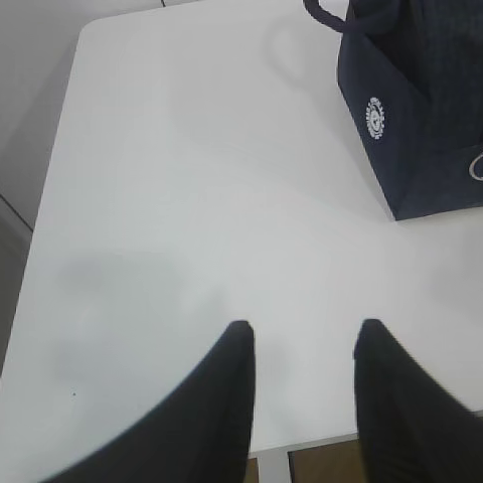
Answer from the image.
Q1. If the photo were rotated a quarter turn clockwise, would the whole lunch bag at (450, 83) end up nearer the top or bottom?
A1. bottom

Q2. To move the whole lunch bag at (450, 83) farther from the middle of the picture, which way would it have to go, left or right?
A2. right

